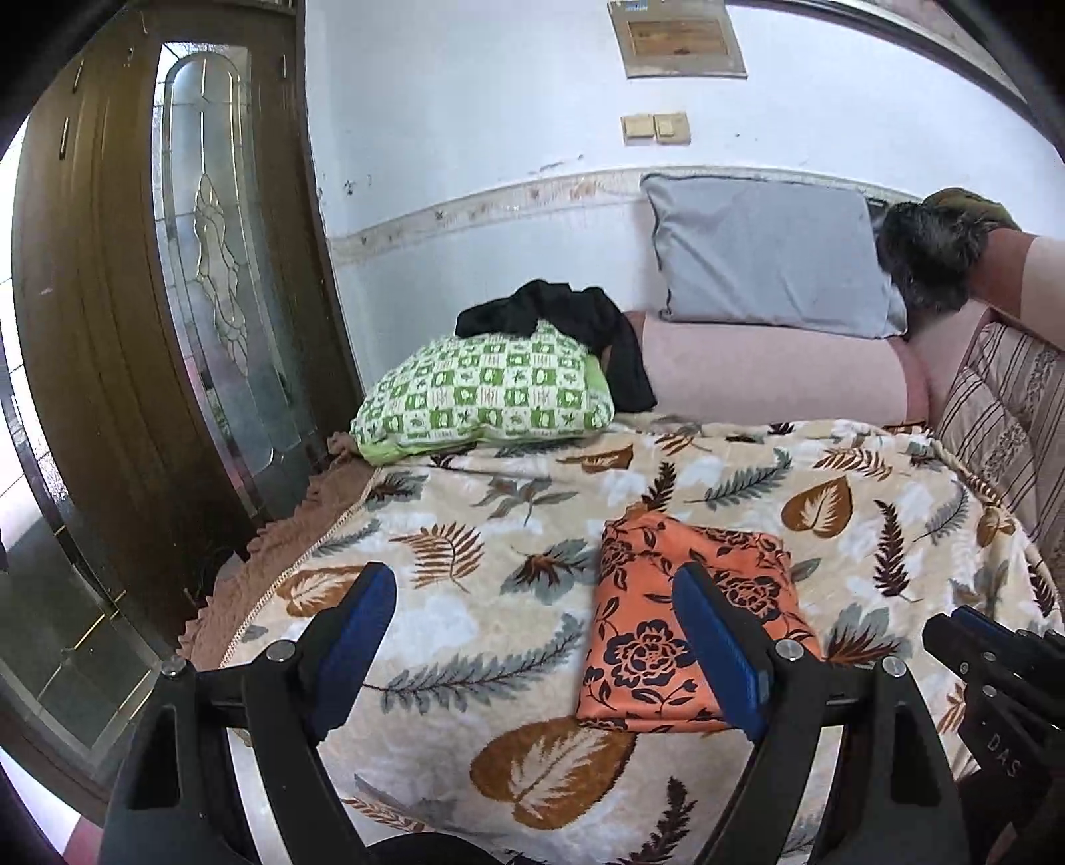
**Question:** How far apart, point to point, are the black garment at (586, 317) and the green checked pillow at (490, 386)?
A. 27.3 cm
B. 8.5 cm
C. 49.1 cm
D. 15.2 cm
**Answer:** A

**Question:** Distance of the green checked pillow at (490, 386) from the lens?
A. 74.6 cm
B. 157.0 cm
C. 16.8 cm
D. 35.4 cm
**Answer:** A

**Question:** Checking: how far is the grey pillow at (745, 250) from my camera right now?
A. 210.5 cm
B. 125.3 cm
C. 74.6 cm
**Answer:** C

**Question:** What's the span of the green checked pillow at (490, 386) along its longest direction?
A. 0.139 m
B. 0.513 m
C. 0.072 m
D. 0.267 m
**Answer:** B

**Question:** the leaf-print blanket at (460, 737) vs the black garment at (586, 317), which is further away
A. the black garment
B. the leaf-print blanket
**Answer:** A

